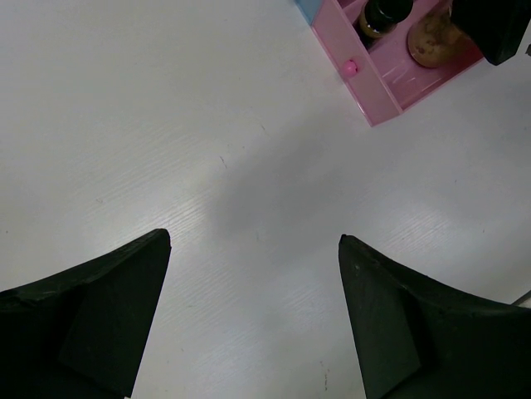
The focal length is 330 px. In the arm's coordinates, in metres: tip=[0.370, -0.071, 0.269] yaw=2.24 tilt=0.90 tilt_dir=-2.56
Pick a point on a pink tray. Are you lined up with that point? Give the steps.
Pink tray: pixel (380, 83)
Going straight down, the gripper lands at: (240, 217)
Error right in the image ≈ 0.146 m
Error up in the image ≈ 0.146 m
Image right, in the arm's axes = (cos(yaw), sin(yaw)) = (cos(2.24), sin(2.24)) = (-0.620, 0.784)
Image up, in the arm's axes = (-sin(yaw), cos(yaw)) = (-0.784, -0.620)
Move = error right × image right + error up × image up = 0.146 × (-0.620, 0.784) + 0.146 × (-0.784, -0.620) = (-0.205, 0.024) m
Goal = tip + move = (0.370, -0.071) + (-0.205, 0.024) = (0.165, -0.047) m
Distance to move = √((-0.205)² + 0.024²) = 0.206 m
Lined up (within 0.02 m)? 0.206 ≥ 0.02, so no
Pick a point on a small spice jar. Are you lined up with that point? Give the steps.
Small spice jar: pixel (436, 41)
Going straight down, the gripper lands at: (240, 217)
Error right in the image ≈ 0.219 m
Error up in the image ≈ 0.203 m
Image right, in the arm's axes = (cos(yaw), sin(yaw)) = (cos(2.24), sin(2.24)) = (-0.620, 0.784)
Image up, in the arm's axes = (-sin(yaw), cos(yaw)) = (-0.784, -0.620)
Move = error right × image right + error up × image up = 0.219 × (-0.620, 0.784) + 0.203 × (-0.784, -0.620) = (-0.295, 0.046) m
Goal = tip + move = (0.370, -0.071) + (-0.295, 0.046) = (0.075, -0.025) m
Distance to move = √((-0.295)² + 0.046²) = 0.299 m
Lined up (within 0.02 m)? 0.299 ≥ 0.02, so no
